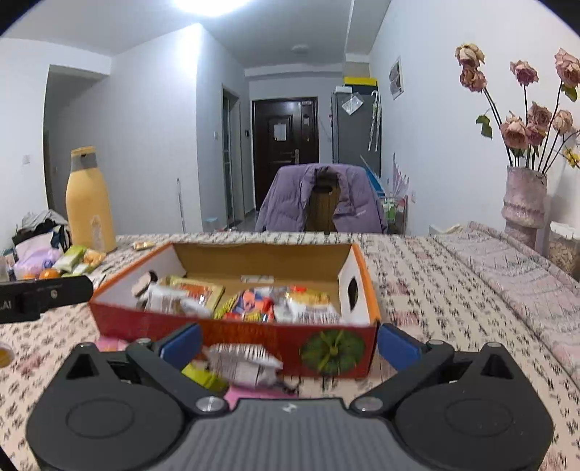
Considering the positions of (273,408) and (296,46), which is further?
(296,46)

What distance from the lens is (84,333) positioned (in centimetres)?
30.2

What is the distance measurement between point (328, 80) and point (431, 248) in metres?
4.586

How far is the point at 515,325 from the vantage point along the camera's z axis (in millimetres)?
288

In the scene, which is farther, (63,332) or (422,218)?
(422,218)

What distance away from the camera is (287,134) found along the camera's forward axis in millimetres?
4445

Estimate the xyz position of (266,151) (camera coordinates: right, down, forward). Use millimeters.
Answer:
(-447, -1990, 4577)

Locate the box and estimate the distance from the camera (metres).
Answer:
(232, 326), 0.231 metres

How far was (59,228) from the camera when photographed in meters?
1.801

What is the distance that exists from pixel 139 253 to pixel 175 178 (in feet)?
7.930

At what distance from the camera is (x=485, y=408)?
44 millimetres

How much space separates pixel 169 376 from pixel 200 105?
3147 mm

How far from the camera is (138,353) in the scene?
0.245ft

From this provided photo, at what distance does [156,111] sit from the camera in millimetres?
2415

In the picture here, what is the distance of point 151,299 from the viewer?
0.957 ft

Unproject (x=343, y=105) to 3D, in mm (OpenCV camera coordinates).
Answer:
(597, -1788, 2685)

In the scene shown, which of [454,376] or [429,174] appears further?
[429,174]

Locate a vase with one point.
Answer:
(523, 203)

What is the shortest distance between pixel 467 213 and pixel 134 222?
3308 mm
